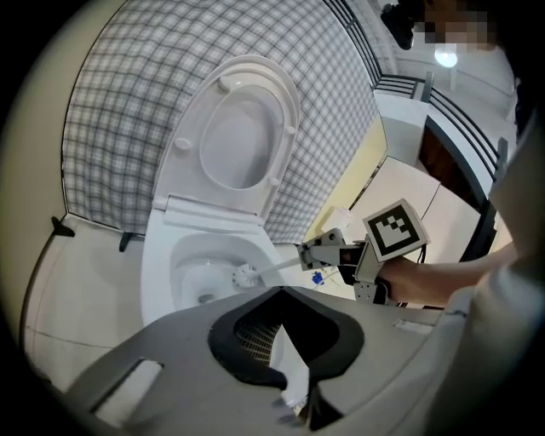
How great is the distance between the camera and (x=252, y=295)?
3.39 inches

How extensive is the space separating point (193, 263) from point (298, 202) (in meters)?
0.863

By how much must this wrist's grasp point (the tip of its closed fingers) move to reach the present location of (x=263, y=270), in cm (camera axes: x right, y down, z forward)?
(-4.2, 10.3, 26.4)

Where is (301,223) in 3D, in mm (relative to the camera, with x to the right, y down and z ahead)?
(257, 45, 1238)

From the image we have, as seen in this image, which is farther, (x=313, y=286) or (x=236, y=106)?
(x=313, y=286)

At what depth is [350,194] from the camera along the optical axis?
4.813 feet

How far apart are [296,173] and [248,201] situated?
1.767ft

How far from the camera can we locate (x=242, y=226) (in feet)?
1.390

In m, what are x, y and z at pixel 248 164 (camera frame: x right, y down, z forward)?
(-0.093, -0.191, 0.428)

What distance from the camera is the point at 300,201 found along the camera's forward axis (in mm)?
1044

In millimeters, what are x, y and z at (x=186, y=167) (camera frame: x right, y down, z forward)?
(-226, -133, 281)

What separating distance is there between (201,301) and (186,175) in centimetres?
44.4

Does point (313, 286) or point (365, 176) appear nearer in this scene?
point (313, 286)

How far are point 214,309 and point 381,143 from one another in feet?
6.803

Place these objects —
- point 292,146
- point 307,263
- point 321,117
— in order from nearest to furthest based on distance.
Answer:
point 307,263 → point 292,146 → point 321,117

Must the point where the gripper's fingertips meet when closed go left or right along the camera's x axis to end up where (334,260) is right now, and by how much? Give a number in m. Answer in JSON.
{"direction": "right", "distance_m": 0.091}

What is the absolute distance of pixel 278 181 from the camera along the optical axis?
456 mm

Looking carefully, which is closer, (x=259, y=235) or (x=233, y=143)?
(x=233, y=143)

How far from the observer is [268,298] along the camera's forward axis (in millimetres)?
80

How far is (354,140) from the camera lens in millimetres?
949

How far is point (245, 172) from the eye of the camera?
0.435 m

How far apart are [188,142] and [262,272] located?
0.410m

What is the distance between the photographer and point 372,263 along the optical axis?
138mm

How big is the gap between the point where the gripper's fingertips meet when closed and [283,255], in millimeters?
1146

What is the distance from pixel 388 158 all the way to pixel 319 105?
1647mm

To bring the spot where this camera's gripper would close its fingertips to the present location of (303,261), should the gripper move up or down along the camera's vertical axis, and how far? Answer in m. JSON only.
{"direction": "down", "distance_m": 0.037}

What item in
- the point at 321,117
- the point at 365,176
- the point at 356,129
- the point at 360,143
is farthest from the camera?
the point at 365,176
